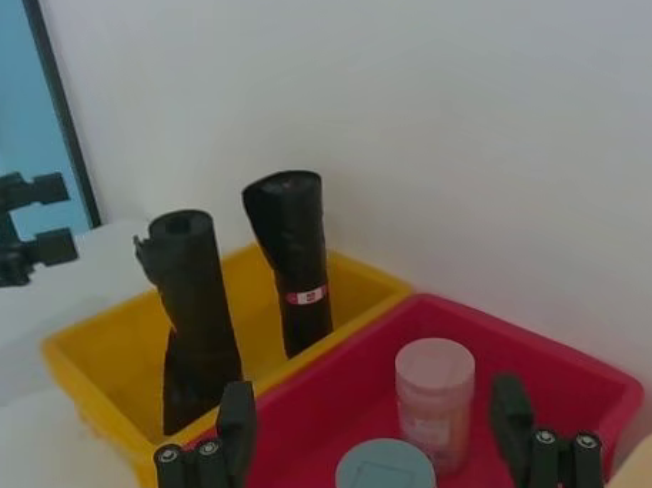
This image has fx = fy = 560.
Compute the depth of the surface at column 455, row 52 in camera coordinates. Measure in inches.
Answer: ~14 in.
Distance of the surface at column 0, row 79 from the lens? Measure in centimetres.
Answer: ~115 cm.
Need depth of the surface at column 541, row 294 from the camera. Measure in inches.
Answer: ~15 in.
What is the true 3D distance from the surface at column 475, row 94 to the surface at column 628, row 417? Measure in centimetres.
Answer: ~21 cm.
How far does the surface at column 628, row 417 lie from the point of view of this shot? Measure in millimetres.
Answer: ~309 mm.
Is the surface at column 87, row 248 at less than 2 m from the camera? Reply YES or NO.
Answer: YES.
